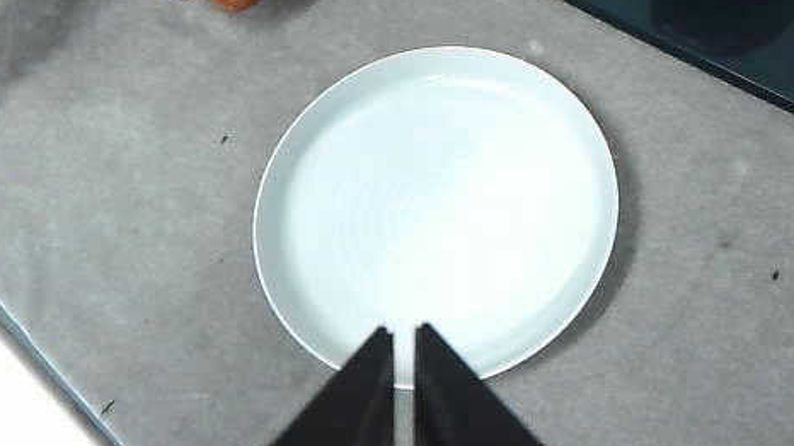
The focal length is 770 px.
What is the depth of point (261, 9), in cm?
49.6
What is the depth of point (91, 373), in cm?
40.8
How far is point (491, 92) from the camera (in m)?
0.42
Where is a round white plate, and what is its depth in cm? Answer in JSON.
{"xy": [442, 189], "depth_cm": 40.1}
